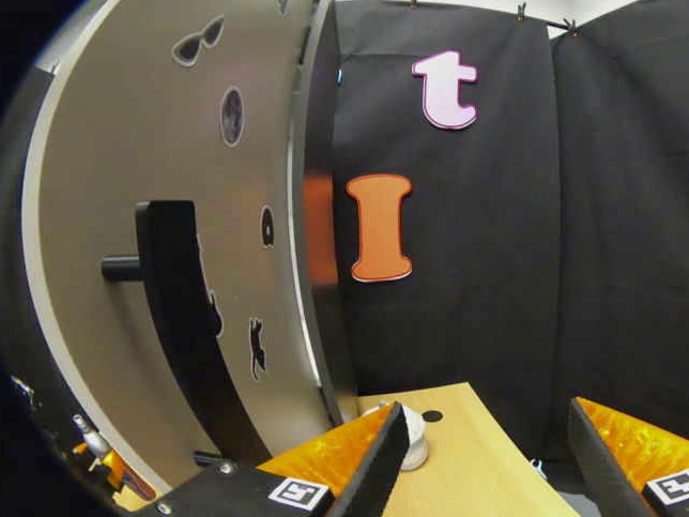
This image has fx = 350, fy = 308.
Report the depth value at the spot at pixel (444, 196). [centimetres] 83.4
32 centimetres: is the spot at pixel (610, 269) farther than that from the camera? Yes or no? Yes.
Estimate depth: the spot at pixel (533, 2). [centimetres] 74.3
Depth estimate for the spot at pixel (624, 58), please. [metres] 0.527
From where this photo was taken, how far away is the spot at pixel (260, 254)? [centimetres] 31.5
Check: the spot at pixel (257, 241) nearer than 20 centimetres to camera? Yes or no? No.
